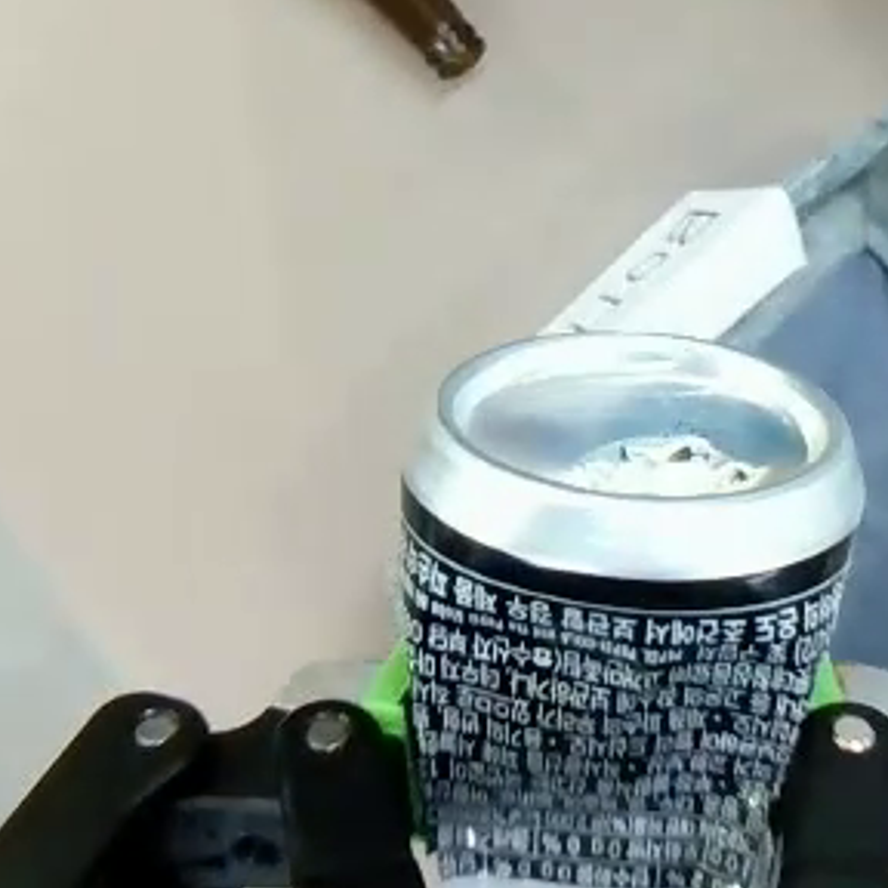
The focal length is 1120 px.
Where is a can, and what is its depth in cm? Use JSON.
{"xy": [630, 507], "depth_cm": 9.7}
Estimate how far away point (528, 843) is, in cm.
10.8
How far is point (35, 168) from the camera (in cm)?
51.3
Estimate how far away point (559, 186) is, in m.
0.504
